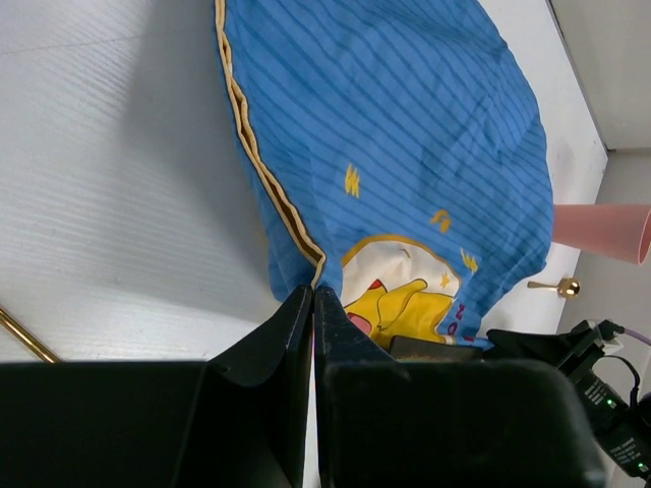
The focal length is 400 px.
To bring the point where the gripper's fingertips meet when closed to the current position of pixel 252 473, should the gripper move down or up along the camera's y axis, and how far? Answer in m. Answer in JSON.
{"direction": "down", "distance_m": 0.018}

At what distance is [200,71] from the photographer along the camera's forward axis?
221mm

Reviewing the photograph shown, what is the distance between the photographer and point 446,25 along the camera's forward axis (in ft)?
1.122

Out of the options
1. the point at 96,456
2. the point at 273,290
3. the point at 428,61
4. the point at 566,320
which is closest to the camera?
the point at 96,456

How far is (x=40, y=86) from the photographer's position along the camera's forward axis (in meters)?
0.175

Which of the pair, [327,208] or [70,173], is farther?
[327,208]

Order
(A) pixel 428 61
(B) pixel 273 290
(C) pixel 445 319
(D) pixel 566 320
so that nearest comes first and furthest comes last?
(B) pixel 273 290
(A) pixel 428 61
(C) pixel 445 319
(D) pixel 566 320

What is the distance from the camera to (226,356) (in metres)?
0.083

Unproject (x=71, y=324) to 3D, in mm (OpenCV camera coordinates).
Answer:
(-131, 38, 202)

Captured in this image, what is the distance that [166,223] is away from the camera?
22.4 cm

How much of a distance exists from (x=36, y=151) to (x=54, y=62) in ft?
0.134

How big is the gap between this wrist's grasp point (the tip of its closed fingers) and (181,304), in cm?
12.4

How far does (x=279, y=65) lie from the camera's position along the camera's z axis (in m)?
0.244

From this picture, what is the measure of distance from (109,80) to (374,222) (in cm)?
21.5

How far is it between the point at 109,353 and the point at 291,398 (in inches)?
6.93

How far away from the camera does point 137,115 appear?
0.667 feet

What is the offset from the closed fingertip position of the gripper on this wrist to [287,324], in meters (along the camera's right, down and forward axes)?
(-0.005, 0.003, -0.047)

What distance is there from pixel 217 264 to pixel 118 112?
101 millimetres

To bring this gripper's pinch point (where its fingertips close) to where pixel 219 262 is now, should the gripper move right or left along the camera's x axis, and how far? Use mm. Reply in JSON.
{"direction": "left", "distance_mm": 63}

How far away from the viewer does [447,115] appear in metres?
0.354

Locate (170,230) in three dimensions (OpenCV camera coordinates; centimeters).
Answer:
(-9.0, -1.1, 22.7)

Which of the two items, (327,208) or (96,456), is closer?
(96,456)

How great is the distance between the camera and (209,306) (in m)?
0.253

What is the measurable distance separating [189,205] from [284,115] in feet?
0.275

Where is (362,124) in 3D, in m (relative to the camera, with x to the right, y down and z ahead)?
(0.026, -0.095, 0.301)

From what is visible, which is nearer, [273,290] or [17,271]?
[17,271]

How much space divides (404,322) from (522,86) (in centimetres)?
28.3
